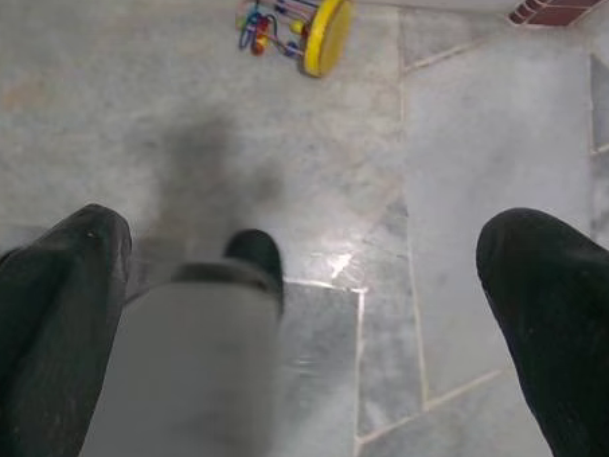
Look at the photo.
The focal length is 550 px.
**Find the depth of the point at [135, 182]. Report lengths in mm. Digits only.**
619

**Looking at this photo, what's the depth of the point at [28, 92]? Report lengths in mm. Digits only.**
614

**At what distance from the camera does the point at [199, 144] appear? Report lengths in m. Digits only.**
0.620

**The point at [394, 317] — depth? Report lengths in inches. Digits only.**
24.8

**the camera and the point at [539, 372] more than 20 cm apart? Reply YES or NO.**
NO

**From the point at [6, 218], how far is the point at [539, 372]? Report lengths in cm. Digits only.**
65.8

